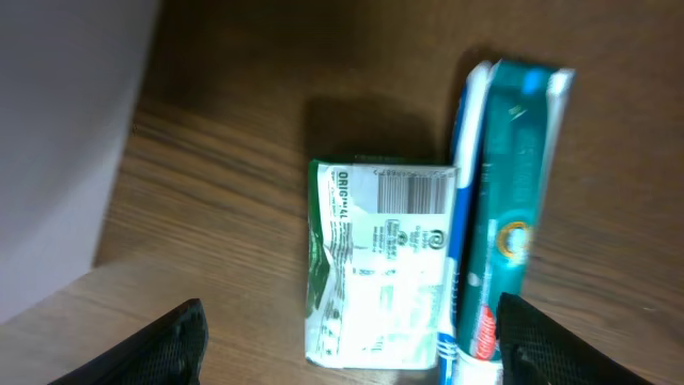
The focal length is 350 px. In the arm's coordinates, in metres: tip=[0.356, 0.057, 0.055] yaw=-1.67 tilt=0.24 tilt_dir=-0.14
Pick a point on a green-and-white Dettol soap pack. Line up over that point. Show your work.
Green-and-white Dettol soap pack: at (381, 204)
Where the gripper would land: (338, 265)
Gap right in the picture ≈ 0.016 m
Gap up in the picture ≈ 0.024 m
Picture right, in the arm's axes = (cos(yaw), sin(yaw)) = (cos(-1.67), sin(-1.67)) = (-0.099, -0.995)
Picture up, in the arm's axes = (-sin(yaw), cos(yaw)) = (0.995, -0.099)
Move = gap right * picture right + gap up * picture up = 0.016 * (-0.099, -0.995) + 0.024 * (0.995, -0.099) = (0.022, -0.018) m
Target = tip + move = (0.356, 0.057) + (0.022, -0.018) = (0.378, 0.039) m
Distance to move = sqrt(0.022^2 + (-0.018)^2) = 0.028 m
Already lined up (within 0.02 m)? 0.028 >= 0.02, so no
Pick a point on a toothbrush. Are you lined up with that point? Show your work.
Toothbrush: at (468, 121)
Where the gripper would land: (338, 265)
Gap right in the picture ≈ 0.053 m
Gap up in the picture ≈ 0.054 m
Picture right, in the arm's axes = (cos(yaw), sin(yaw)) = (cos(-1.67), sin(-1.67)) = (-0.099, -0.995)
Picture up, in the arm's axes = (-sin(yaw), cos(yaw)) = (0.995, -0.099)
Move = gap right * picture right + gap up * picture up = 0.053 * (-0.099, -0.995) + 0.054 * (0.995, -0.099) = (0.048, -0.058) m
Target = tip + move = (0.356, 0.057) + (0.048, -0.058) = (0.404, -0.001) m
Distance to move = sqrt(0.048^2 + (-0.058)^2) = 0.075 m
Lined up (within 0.02 m)? 0.075 >= 0.02, so no
